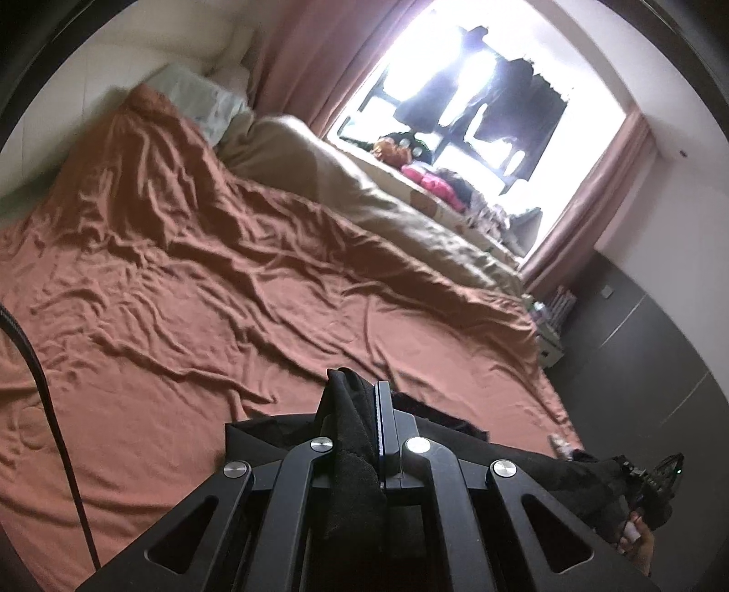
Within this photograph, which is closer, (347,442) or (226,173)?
(347,442)

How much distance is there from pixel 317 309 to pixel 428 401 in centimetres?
28.8

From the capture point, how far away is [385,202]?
102.7 cm

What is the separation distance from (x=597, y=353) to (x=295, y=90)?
7.657ft

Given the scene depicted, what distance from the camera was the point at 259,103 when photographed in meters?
1.022

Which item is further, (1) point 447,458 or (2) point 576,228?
(2) point 576,228

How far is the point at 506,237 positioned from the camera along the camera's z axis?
1870 mm

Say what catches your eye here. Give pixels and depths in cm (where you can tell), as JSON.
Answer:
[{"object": "black garment", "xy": [455, 433]}, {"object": "beige duvet", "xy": [364, 182], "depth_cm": 101.4}, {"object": "rust-brown sheet", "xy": [182, 283], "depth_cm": 41.0}]

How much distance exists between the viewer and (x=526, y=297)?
1.208m

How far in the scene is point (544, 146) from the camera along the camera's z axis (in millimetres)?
1481

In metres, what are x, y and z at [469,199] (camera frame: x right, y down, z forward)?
(0.677, -0.749, 1.618)

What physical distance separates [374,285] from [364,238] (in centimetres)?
15.1

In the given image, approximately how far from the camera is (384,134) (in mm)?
1734

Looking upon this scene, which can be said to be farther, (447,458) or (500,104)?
(500,104)

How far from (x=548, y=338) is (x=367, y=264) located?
4.707ft

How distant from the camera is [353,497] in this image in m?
0.072

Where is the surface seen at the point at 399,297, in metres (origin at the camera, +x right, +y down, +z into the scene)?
(0.092, -0.048, 0.751)

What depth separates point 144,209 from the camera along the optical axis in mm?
405
